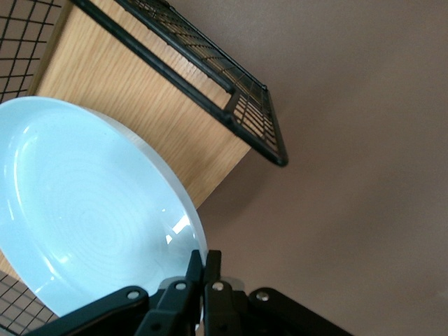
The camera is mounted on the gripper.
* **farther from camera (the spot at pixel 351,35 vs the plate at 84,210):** The spot at pixel 351,35.
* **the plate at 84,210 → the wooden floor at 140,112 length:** 7.6 cm.
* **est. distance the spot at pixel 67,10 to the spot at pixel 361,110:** 30.8 cm.
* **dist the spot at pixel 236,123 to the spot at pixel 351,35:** 27.5 cm.
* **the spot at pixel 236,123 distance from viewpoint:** 9.6 cm.
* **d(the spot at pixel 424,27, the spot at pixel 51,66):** 35.6 cm.
